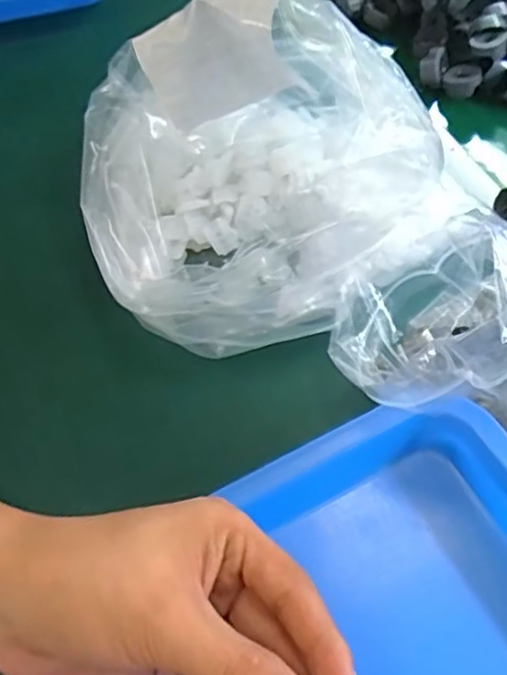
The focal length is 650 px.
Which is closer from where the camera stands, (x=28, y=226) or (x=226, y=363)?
(x=226, y=363)

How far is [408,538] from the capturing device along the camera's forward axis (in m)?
0.301

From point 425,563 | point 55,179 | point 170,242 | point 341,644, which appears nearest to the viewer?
point 341,644

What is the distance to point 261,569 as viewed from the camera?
0.229 meters

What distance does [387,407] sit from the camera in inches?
12.24

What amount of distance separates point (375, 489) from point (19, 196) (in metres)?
0.297

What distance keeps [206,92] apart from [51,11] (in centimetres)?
23.8

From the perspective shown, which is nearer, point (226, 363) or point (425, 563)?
point (425, 563)

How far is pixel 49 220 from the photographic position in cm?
42.0

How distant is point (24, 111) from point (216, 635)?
401mm

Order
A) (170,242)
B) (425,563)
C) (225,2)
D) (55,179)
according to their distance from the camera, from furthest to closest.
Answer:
(55,179) → (170,242) → (225,2) → (425,563)

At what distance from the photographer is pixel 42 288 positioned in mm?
396

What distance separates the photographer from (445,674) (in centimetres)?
27.4

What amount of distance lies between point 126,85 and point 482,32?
271 mm

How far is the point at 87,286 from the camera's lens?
39.0cm

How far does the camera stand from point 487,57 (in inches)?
18.48

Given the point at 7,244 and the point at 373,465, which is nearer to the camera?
the point at 373,465

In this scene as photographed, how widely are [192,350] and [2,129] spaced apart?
0.795ft

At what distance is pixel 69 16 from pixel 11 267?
0.246 metres

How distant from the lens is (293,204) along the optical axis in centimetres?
40.4

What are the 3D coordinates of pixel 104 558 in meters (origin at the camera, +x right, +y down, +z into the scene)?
(-0.049, 0.072, 0.216)

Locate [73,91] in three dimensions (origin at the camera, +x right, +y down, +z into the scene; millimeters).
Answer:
(-130, -179, 476)

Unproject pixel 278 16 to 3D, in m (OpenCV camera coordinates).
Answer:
(0.013, -0.160, 0.320)
